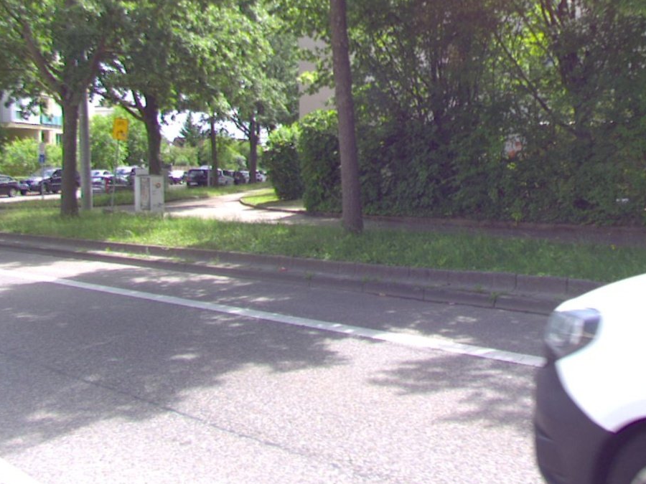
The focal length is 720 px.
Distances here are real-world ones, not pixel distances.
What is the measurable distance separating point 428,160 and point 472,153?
1317 mm

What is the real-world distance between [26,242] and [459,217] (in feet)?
32.4

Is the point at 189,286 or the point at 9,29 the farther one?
the point at 9,29

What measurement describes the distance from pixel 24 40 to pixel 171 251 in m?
9.92

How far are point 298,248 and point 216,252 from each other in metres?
1.47

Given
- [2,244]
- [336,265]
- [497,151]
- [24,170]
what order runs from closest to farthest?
[336,265] → [497,151] → [2,244] → [24,170]

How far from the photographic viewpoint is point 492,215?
47.5 ft

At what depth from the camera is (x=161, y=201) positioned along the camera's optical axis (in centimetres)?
2107

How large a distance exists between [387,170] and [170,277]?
24.8 feet

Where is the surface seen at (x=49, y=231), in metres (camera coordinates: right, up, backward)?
(-6.58, 0.31, -18.64)

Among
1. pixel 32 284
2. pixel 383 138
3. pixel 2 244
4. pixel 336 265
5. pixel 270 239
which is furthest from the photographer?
pixel 2 244

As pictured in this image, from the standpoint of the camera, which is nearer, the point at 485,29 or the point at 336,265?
the point at 336,265

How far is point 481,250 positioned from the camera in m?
9.80

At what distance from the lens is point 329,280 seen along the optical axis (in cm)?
983

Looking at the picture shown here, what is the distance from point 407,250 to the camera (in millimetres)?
10571

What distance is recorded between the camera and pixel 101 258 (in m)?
14.3

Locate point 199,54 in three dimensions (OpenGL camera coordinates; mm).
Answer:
(-3263, 4890, -19449)

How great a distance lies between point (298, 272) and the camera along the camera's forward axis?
10652 millimetres

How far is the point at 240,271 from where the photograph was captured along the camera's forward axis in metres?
11.5

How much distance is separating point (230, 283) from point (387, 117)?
33.2 feet

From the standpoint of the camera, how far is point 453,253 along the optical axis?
960 cm

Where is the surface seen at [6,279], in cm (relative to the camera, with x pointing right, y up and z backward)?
(-515, -56, -1278)

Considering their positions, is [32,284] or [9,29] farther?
[9,29]
